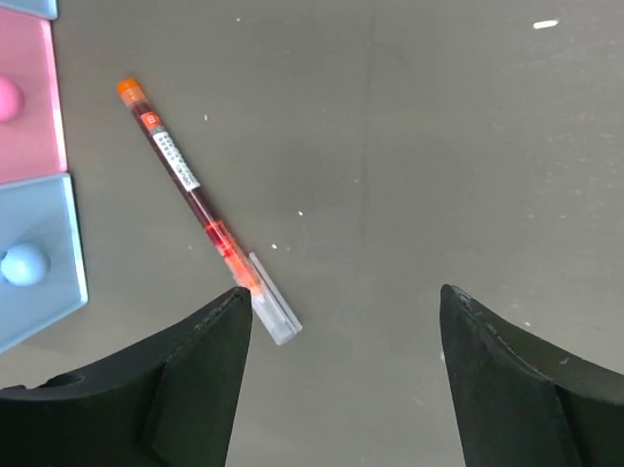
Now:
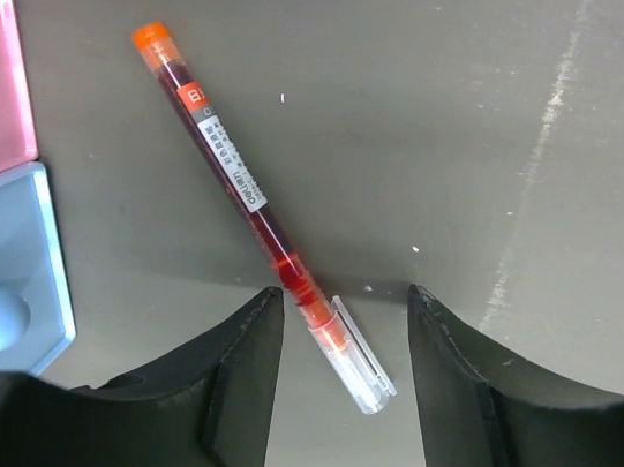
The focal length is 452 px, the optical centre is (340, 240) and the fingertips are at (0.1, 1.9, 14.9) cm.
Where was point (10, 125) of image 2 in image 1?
[51, 148]
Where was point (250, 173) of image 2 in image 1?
[188, 166]
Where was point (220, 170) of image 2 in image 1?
[167, 165]
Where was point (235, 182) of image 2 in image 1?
[177, 172]
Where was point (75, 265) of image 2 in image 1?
[89, 246]
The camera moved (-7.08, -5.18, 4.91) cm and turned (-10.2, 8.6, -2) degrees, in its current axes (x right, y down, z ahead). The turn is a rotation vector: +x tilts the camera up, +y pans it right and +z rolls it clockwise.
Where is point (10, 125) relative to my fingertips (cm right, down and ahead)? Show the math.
Match in image 1: (51, 148)
Lens distortion: small
Without the rotation = (51, 148) rotated by (10.2, -8.6, 2) degrees = (-73, 29)
Shift in y = 29 − 125 = -96 px
Pixels from centre = 29 − 240 = -211 px
Depth = (focal length × move down − pixels from centre × move ahead) / shift = (452 × (-5.18) − (-211) × 4.91) / (-96) = (-2341.36 − (-1036.01)) / (-96) = -1305.35 / (-96) = 13.6 cm
Right of the camera ≈ -10.1 cm
Down from the camera ≈ -3.5 cm
From the fingertips = (right, down, depth) − fingertips = (-10.1, -3.5, 13.6) − (0.1, 1.9, 14.9) = (-10.2, -5.4, -1.3) cm
Between the fingers? no
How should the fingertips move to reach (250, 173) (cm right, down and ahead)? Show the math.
Match in image 1: (188, 166)
Lens distortion: small
Without the rotation = (188, 166) rotated by (10.2, -8.6, 2) degrees = (102, 64)
Shift in x = 102 − 250 = -148 px
Pixels from centre = 102 − 340 = -238 px
Depth = (focal length × move right − pixels from centre × move ahead) / shift = (452 × (-7.08) − (-238) × 4.91) / (-148) = (-3200.16 − (-1168.58)) / (-148) = -2031.58 / (-148) = 13.7 cm
Right of the camera = (x − centre x) × depth / focal length = (250 − 340) × 13.7 / 452 = -2.7 cm
Down from the camera = (y − centre y) × depth / focal length = (173 − 240) × 13.7 / 452 = -2.0 cm
From the fingertips = (right, down, depth) − fingertips = (-2.7, -2.0, 13.7) − (0.1, 1.9, 14.9) = (-2.8, -3.9, -1.2) cm
Between the fingers? no
